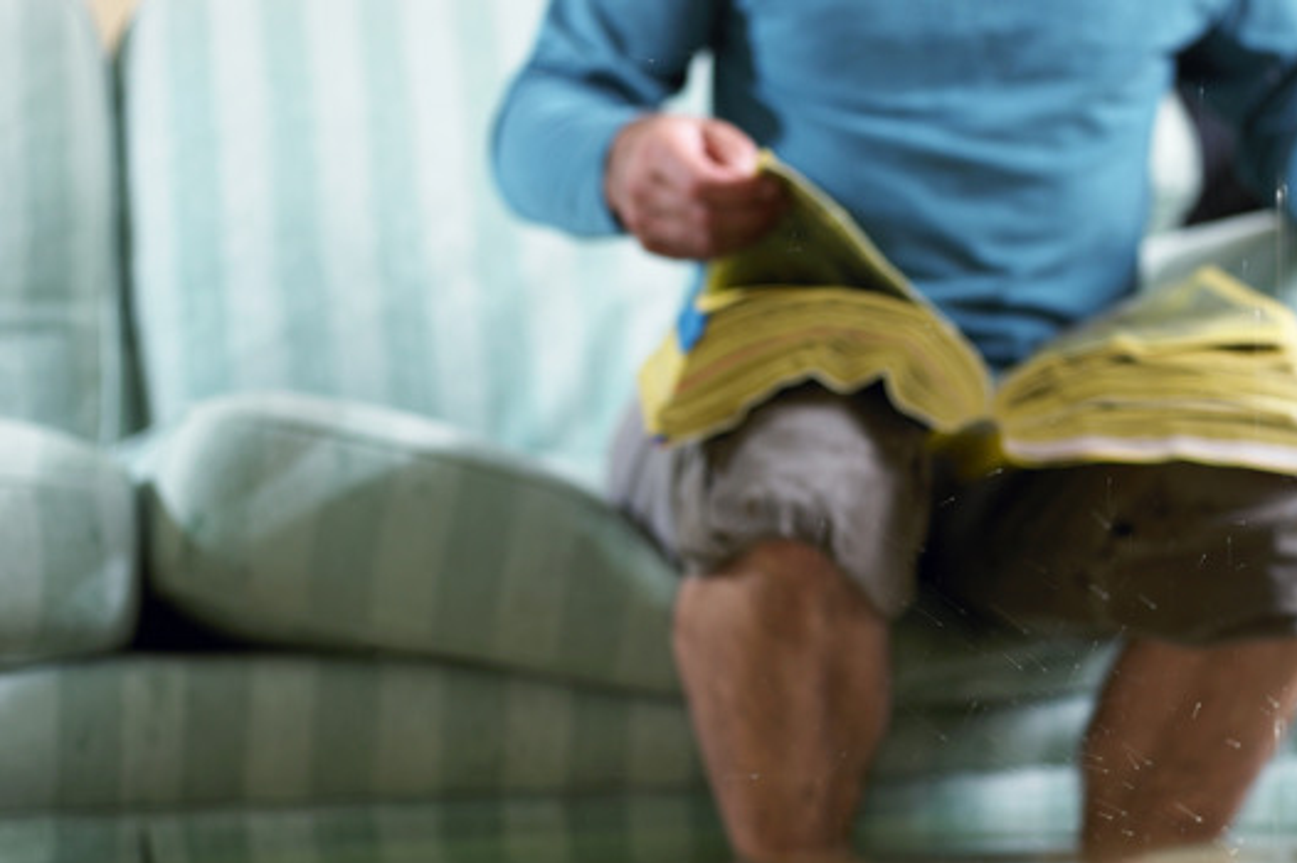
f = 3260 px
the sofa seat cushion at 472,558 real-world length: 69 cm
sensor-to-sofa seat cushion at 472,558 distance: 234 cm
